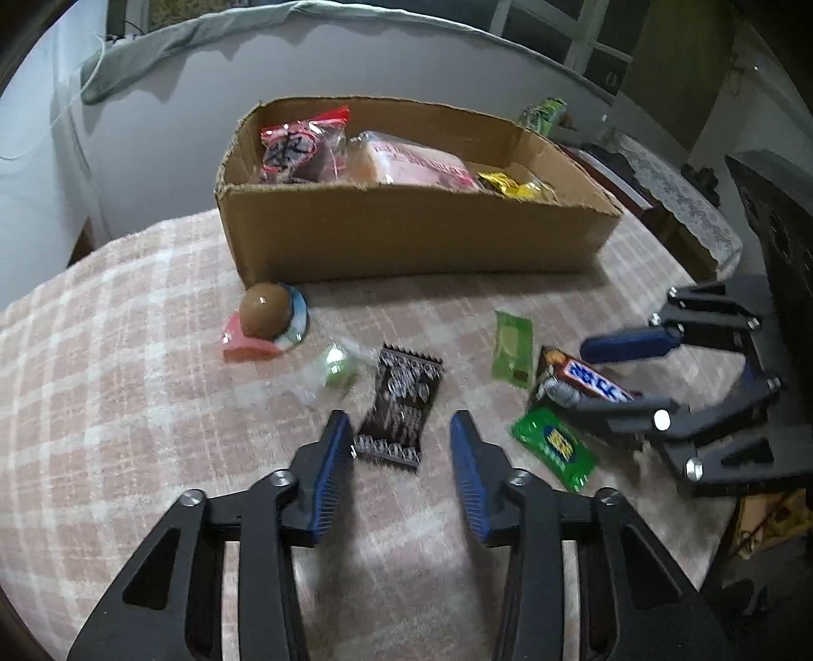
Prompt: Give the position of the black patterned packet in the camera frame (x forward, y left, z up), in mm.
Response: (128, 0, -29)

